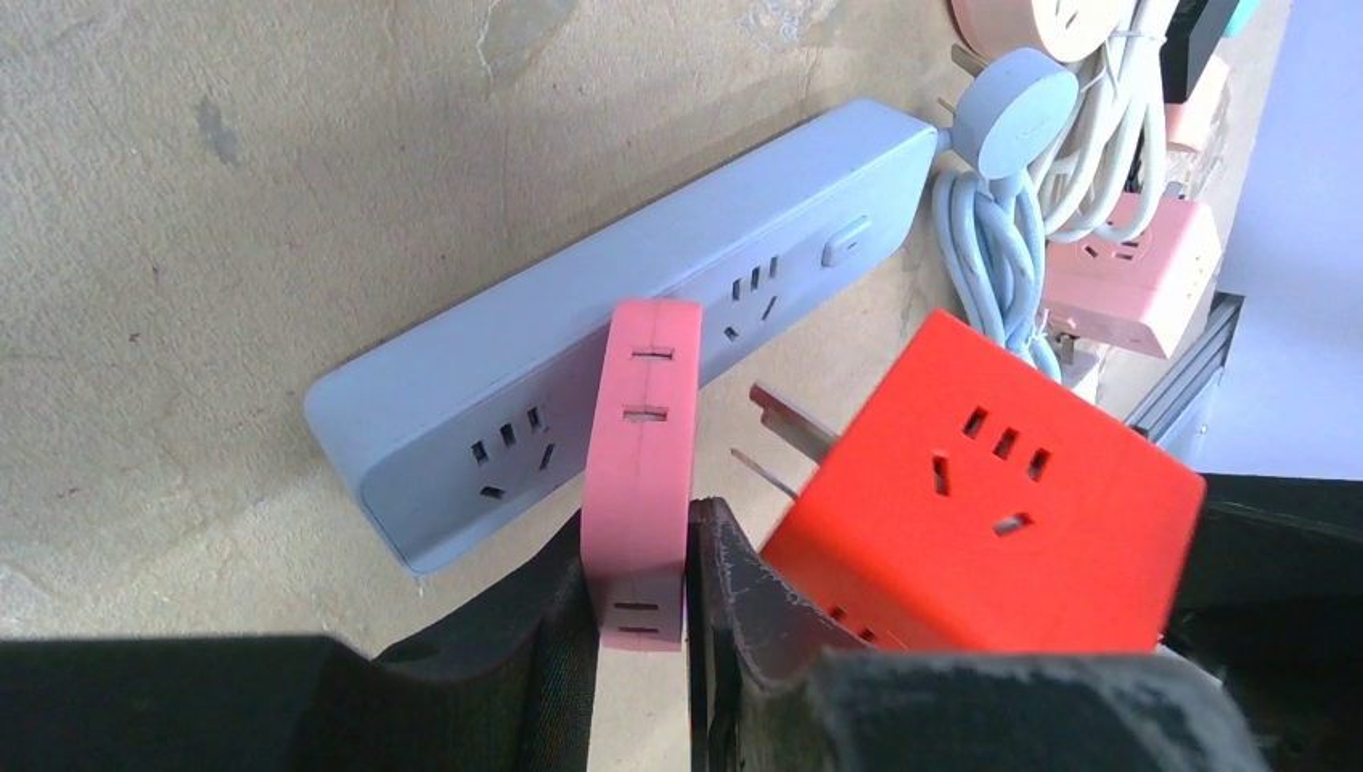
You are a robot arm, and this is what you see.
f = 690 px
Question: What's the span of the pink plug adapter at (640,446) along its longest direction in mm?
Answer: That's around 60 mm.

Question: Judging from the image, how far is the red cube socket at (986,526) from the pink plug adapter at (640,446) in mm?
Answer: 57 mm or so.

Question: How wide should I open the fingers to get around the pink plug adapter at (640,446) in mm?
Answer: 16 mm or so.

Question: Estimate the camera's range to the red cube socket at (986,526). Use mm.
Answer: Looks like 112 mm.

